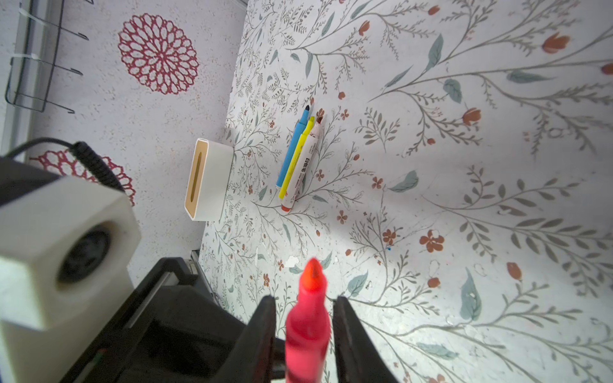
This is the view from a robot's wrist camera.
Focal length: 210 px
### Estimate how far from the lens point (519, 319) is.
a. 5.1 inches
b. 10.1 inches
a

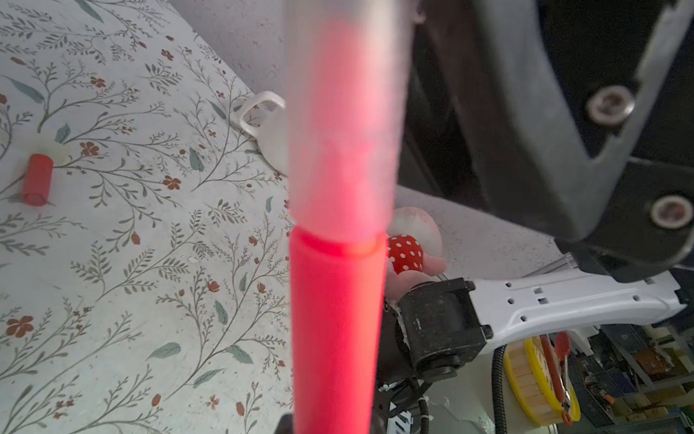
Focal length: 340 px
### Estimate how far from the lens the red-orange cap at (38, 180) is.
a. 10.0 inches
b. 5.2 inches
a

